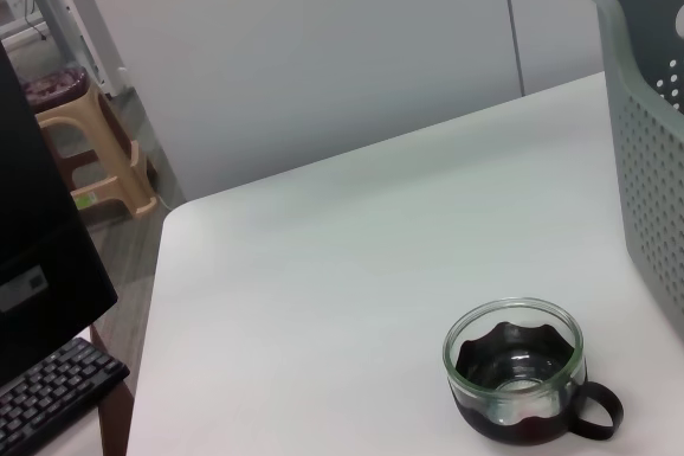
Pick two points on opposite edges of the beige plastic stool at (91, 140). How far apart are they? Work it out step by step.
Real span: about 49.3 cm
Edge pixels: (57, 72), (121, 200)
Span in the image = sqrt((121 - 57)^2 + (200 - 72)^2) = 143 px
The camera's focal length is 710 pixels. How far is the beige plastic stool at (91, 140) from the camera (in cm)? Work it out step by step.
Distance from the camera = focal length * real span / span in the image = 710 * 49.3 / 143 = 244.8 cm
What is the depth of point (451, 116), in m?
0.774
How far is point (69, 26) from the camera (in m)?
3.729
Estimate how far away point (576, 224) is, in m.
0.534
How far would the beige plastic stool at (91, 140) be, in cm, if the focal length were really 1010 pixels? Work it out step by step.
Distance from the camera = focal length * real span / span in the image = 1010 * 49.3 / 143 = 348.2 cm
